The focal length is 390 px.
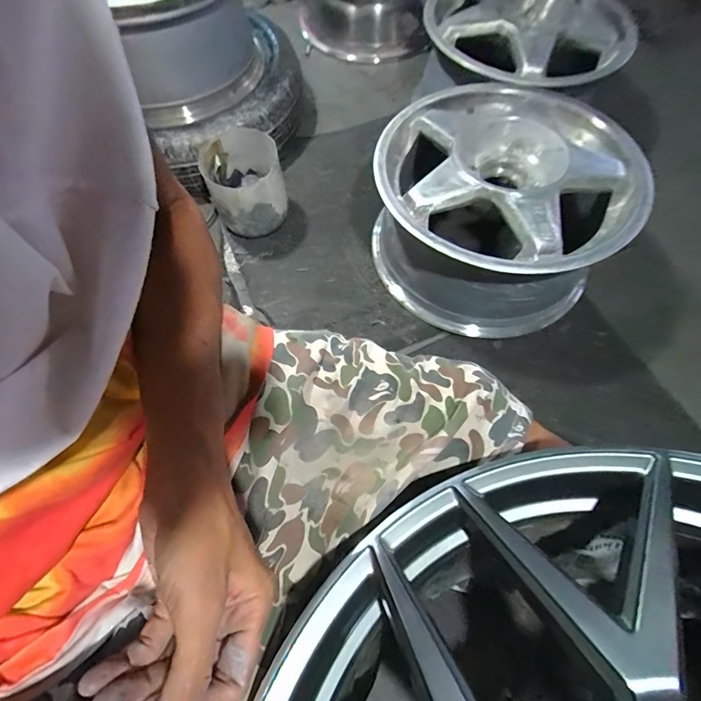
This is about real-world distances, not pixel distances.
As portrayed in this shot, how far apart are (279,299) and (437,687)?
0.653m

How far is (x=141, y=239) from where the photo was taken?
0.724ft

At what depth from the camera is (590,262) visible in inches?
21.50

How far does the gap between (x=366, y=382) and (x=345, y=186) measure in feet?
2.241

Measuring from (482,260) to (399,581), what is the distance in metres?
0.422

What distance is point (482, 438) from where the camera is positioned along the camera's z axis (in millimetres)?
396

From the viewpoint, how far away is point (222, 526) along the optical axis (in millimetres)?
214

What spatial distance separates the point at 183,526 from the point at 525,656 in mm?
603

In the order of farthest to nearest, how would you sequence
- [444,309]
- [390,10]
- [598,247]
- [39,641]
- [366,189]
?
[390,10] → [366,189] → [444,309] → [598,247] → [39,641]

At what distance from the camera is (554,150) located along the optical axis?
2.109 feet

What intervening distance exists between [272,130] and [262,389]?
0.728 m

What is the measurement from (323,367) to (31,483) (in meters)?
0.240

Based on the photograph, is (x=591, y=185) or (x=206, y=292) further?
(x=591, y=185)

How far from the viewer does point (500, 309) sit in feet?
2.224

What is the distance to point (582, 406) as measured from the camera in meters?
0.677

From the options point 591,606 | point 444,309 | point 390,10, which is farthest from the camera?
point 390,10

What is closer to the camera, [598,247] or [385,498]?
[385,498]

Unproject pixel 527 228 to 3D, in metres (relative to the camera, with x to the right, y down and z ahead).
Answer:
(0.256, -0.176, 0.564)

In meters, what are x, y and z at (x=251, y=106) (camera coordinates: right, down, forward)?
(-0.207, -0.513, 0.818)

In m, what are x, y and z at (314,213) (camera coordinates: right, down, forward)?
(-0.083, -0.313, 0.893)

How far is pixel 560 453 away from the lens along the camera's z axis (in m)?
0.371

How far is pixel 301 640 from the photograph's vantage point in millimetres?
317

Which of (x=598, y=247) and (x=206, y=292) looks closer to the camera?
(x=206, y=292)
